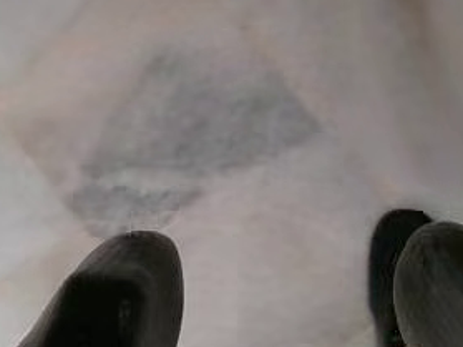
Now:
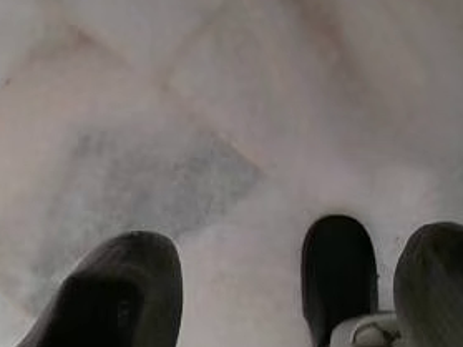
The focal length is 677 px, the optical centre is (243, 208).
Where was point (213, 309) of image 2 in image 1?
[241, 246]
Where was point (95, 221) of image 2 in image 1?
[151, 137]
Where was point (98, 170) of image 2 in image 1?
[165, 90]
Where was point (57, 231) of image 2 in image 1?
[113, 138]
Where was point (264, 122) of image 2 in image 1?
[332, 79]
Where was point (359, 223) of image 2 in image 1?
[404, 196]
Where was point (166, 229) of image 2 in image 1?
[215, 160]
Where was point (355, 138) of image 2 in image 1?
[417, 114]
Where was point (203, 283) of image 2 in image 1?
[238, 218]
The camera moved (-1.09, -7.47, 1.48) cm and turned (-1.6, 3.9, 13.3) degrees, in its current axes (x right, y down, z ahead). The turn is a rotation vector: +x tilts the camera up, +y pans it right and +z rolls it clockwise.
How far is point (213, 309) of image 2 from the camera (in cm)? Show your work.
In image 1: (241, 246)
Lens distortion: small
Corrected for the turn = (241, 246) rotated by (1.6, -3.9, -13.3) degrees = (202, 232)
Parallax in y = 232 - 309 = -77 px
Pixels from centre = 232 - 208 = 24 px
Depth = (focal length * move down - pixels from centre * move ahead) / parallax = (677 * (-7.47) - 24 * 1.48) / (-77) = (-5057.19 - 35.52) / (-77) = -5092.71 / (-77) = 66.1 cm
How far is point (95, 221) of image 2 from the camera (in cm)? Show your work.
In image 1: (151, 137)
Lens distortion: small
Corrected for the turn = (151, 137) rotated by (1.6, -3.9, -13.3) degrees = (87, 146)
Parallax in y = 146 - 221 = -75 px
Pixels from centre = 146 - 208 = -62 px
Depth = (focal length * move down - pixels from centre * move ahead) / parallax = (677 * (-7.47) - (-62) * 1.48) / (-75) = (-5057.19 - (-91.76)) / (-75) = -4965.43 / (-75) = 66.2 cm
